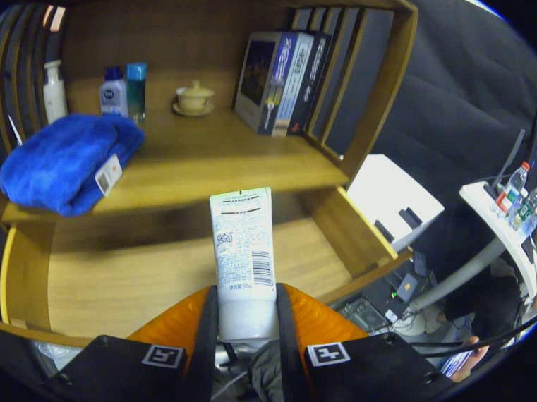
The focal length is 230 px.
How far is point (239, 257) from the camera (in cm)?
13.3
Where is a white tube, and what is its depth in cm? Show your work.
Location: (243, 245)
Edge pixels: (217, 267), (274, 263)
Span in the image = √((274 − 217)² + (267 − 263)²) = 57 px
Physical span ≈ 3.5 cm
Depth = focal length × physical span / span in the image = 230 × 3.5 / 57 = 14.1 cm
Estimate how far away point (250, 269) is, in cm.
12.8
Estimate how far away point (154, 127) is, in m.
0.425
